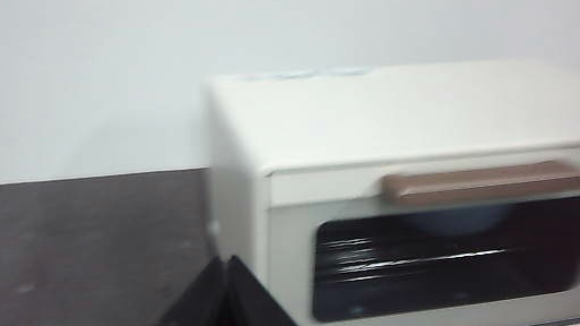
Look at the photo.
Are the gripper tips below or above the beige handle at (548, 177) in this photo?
In the photo, the gripper tips are below the beige handle at (548, 177).

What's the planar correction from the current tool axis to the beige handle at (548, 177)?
You'd move 7.9 inches to the right and 2.3 inches down.

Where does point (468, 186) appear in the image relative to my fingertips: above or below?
In the image, point (468, 186) is above the fingertips.

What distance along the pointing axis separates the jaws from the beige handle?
7.5 inches in the pointing direction.

